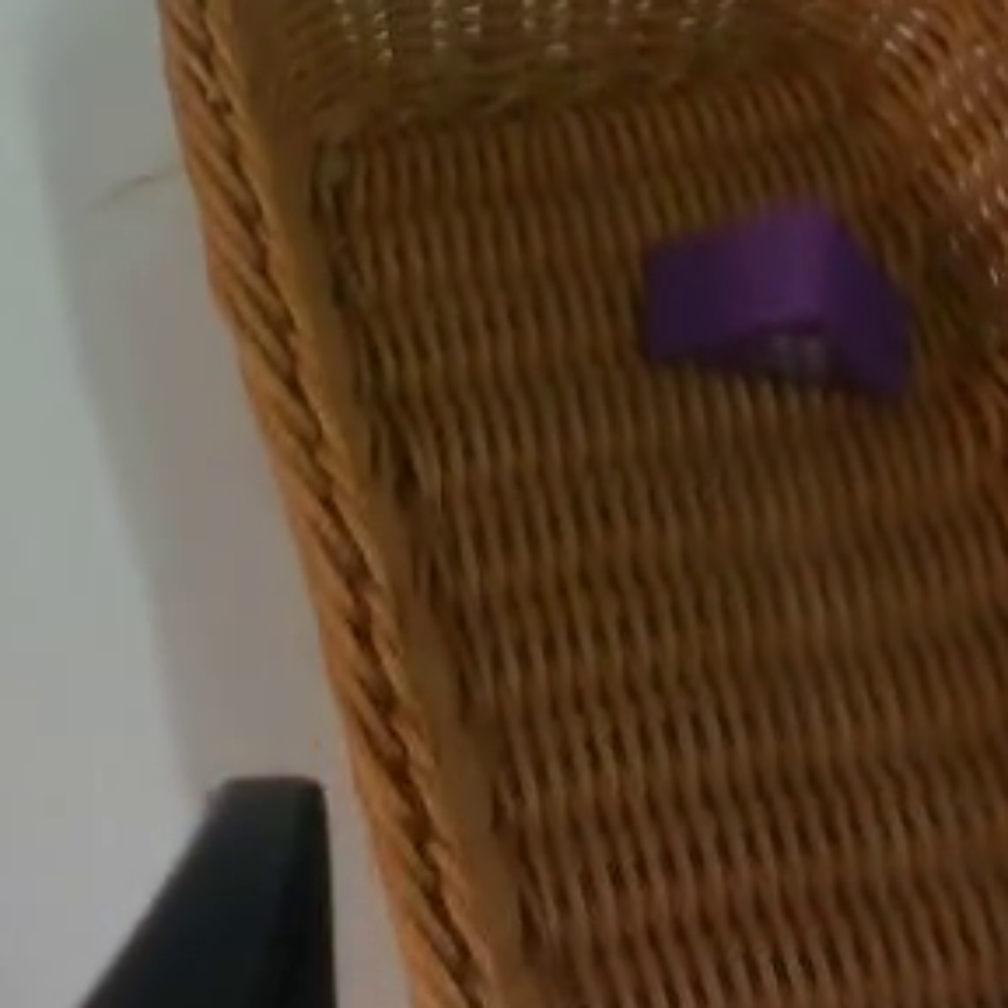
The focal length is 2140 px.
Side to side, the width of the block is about 1.6 inches.
